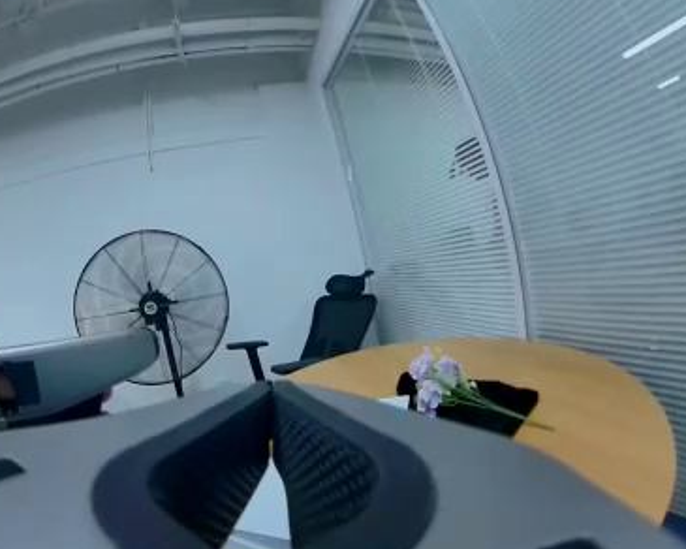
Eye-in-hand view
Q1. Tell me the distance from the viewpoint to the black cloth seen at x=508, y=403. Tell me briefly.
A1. In this image, the depth of the black cloth seen at x=508, y=403 is roughly 22.1in.

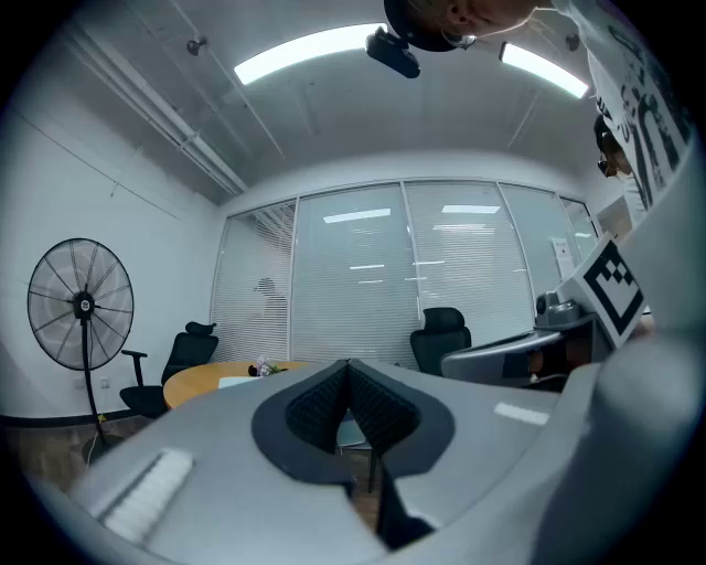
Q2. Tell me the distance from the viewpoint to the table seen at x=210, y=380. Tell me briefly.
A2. In this image, the depth of the table seen at x=210, y=380 is roughly 26.1in.

